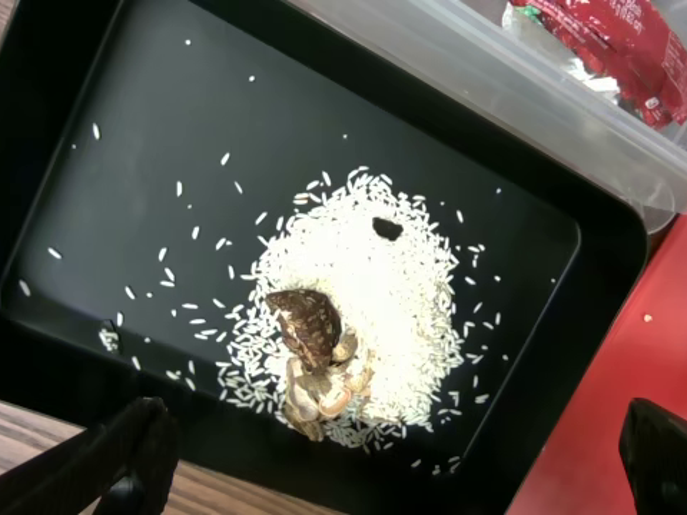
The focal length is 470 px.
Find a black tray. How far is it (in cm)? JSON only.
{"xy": [47, 188], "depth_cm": 20.1}
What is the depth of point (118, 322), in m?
0.216
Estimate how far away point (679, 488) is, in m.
0.077
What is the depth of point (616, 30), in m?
0.185
